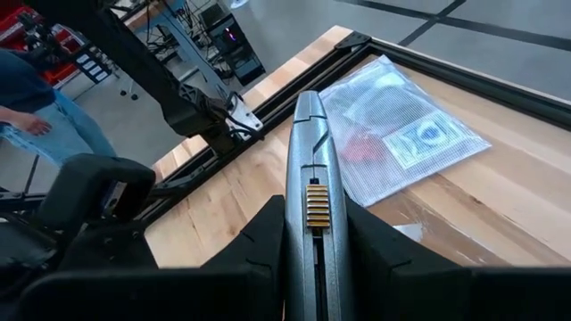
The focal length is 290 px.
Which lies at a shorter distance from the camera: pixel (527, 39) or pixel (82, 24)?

Between pixel (527, 39) and pixel (82, 24), the one more in the foreground is pixel (82, 24).

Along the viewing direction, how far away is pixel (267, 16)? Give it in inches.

The camera sees pixel (267, 16) at a depth of 126.8 inches.

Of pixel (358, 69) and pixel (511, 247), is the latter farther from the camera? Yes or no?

No.

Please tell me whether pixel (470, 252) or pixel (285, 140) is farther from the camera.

In this photo, of pixel (470, 252) and pixel (285, 140), the more distant one is pixel (285, 140).

